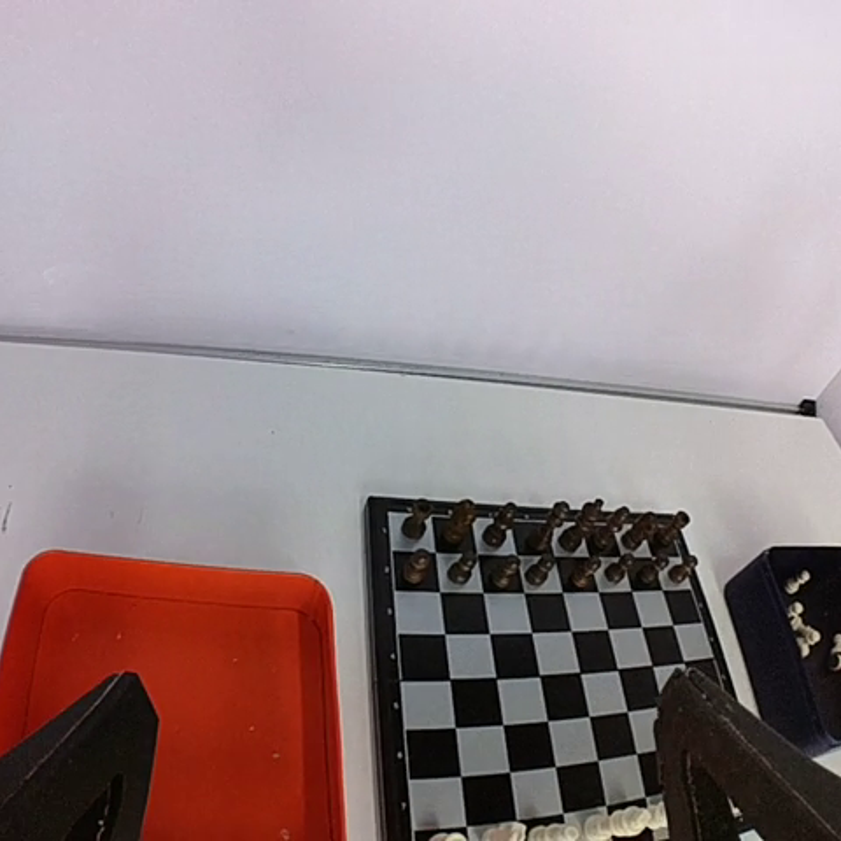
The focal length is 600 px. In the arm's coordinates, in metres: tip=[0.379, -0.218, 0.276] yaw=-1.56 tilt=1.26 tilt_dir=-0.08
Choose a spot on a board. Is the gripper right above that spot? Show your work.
Board: at (515, 696)
Spot straight below the gripper: (276, 836)
Offset right in the picture ≈ 0.143 m
Offset up in the picture ≈ 0.096 m
Picture right, in the arm's axes = (cos(yaw), sin(yaw)) = (cos(-1.56), sin(-1.56)) = (0.011, -1.000)
Picture up, in the arm's axes = (-sin(yaw), cos(yaw)) = (1.000, 0.011)
Move = offset right × picture right + offset up × picture up = 0.143 × (0.011, -1.000) + 0.096 × (1.000, 0.011) = (0.098, -0.142) m
Target = tip + move = (0.379, -0.218) + (0.098, -0.142) = (0.477, -0.360) m
Length of the move = √(0.098² + (-0.142)²) = 0.173 m
Lined up (within 0.02 m)? 0.173 ≥ 0.02, so no
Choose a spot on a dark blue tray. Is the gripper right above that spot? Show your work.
Dark blue tray: at (812, 701)
Spot straight below the gripper: (276, 836)
Offset right in the picture ≈ 0.374 m
Offset up in the picture ≈ 0.065 m
Picture right, in the arm's axes = (cos(yaw), sin(yaw)) = (cos(-1.56), sin(-1.56)) = (0.011, -1.000)
Picture up, in the arm's axes = (-sin(yaw), cos(yaw)) = (1.000, 0.011)
Move = offset right × picture right + offset up × picture up = 0.374 × (0.011, -1.000) + 0.065 × (1.000, 0.011) = (0.069, -0.373) m
Target = tip + move = (0.379, -0.218) + (0.069, -0.373) = (0.448, -0.591) m
Length of the move = √(0.069² + (-0.373)²) = 0.379 m
Lined up (within 0.02 m)? 0.379 ≥ 0.02, so no
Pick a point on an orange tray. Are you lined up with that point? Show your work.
Orange tray: at (232, 647)
Spot straight below the gripper: (276, 836)
Offset right in the picture ≈ -0.040 m
Offset up in the picture ≈ 0.115 m
Picture right, in the arm's axes = (cos(yaw), sin(yaw)) = (cos(-1.56), sin(-1.56)) = (0.011, -1.000)
Picture up, in the arm's axes = (-sin(yaw), cos(yaw)) = (1.000, 0.011)
Move = offset right × picture right + offset up × picture up = -0.040 × (0.011, -1.000) + 0.115 × (1.000, 0.011) = (0.115, 0.041) m
Target = tip + move = (0.379, -0.218) + (0.115, 0.041) = (0.494, -0.177) m
Length of the move = √(0.115² + 0.041²) = 0.122 m
Lined up (within 0.02 m)? 0.122 ≥ 0.02, so no
